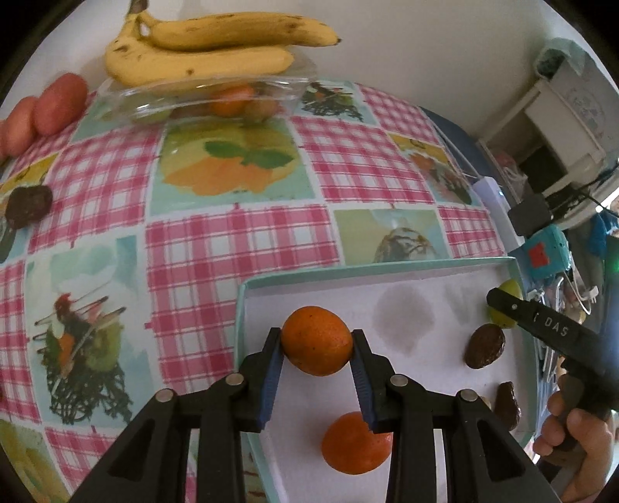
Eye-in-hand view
Check whether the width of the round orange mandarin located at (316, 341) is under 18 mm. Write 1 for yes and 0 for no.

0

At what distance from the camera does the pink checked tablecloth located at (217, 240) appear? Report lengths in mm. Number only.

133

How distant is the round orange mandarin located at (316, 341) from the pink checked tablecloth located at (217, 240)? Report lengths in mm. Number only.

84

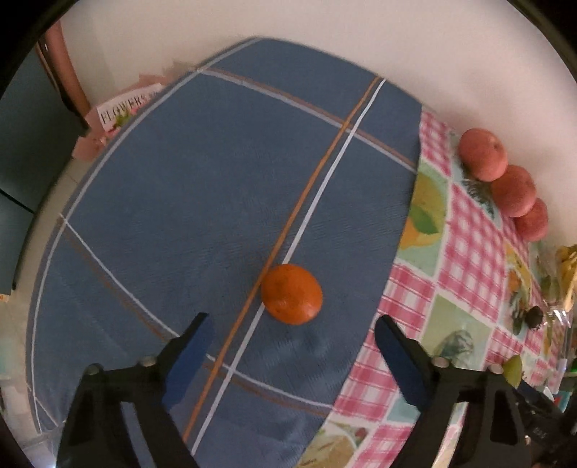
Check whether the width of the orange located at (291, 294) is under 54 mm. Write 1 for yes and 0 for no.

1

At what distance from the camera does the orange located at (291, 294) appear? Report lengths in mm. Number only.

112

How distant is the blue cloth located at (202, 187) from the orange located at (291, 294)? Report lengths in mm. Number only.

103

